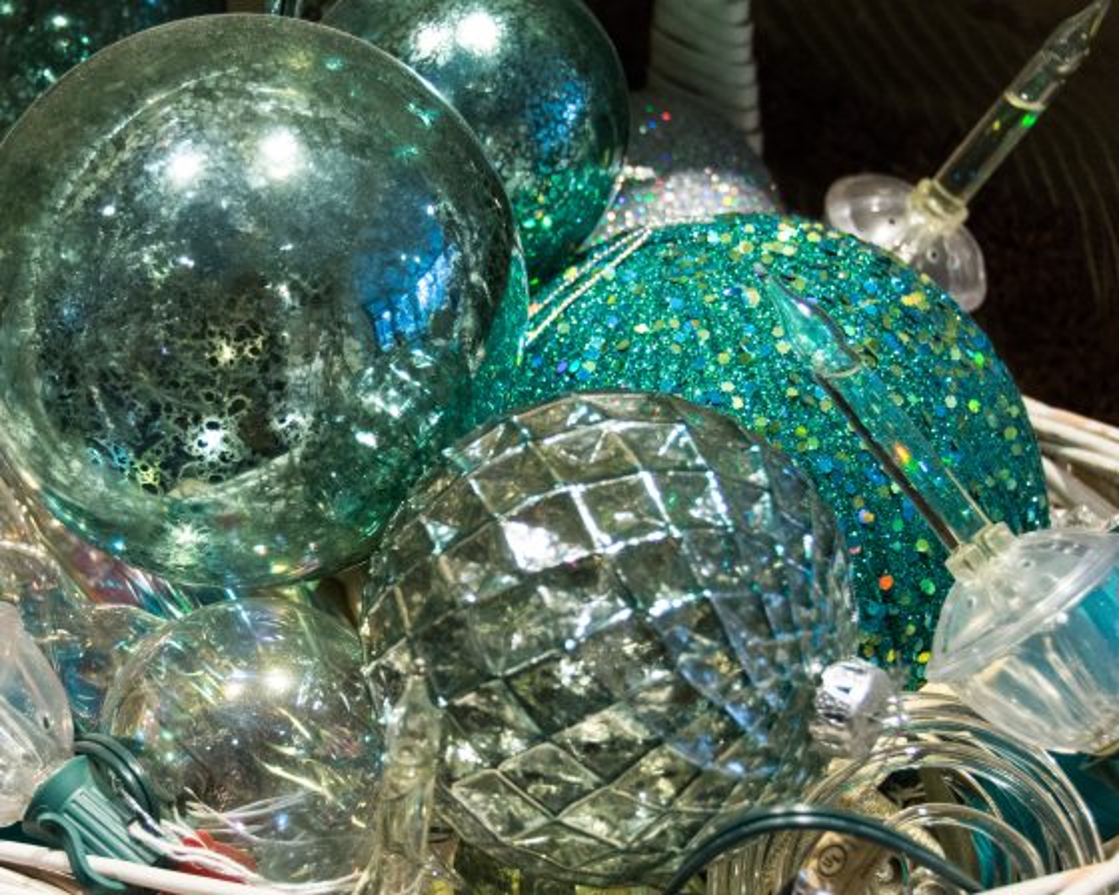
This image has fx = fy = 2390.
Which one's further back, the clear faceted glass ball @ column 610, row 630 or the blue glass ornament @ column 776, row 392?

The blue glass ornament.

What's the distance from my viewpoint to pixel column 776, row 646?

46.7 cm.

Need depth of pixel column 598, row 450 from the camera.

48.0 cm.

